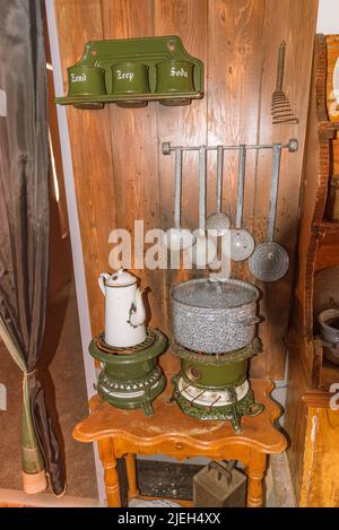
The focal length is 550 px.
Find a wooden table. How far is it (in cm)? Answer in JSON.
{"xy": [182, 439], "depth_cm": 154.0}
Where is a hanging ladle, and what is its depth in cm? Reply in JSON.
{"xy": [270, 250], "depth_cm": 168.0}
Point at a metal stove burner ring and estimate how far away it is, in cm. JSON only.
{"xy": [218, 357], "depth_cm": 154.2}
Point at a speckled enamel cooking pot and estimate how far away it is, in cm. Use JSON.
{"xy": [214, 314], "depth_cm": 149.6}
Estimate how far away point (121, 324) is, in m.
1.619
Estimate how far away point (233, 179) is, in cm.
167.3
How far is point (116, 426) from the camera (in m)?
1.587
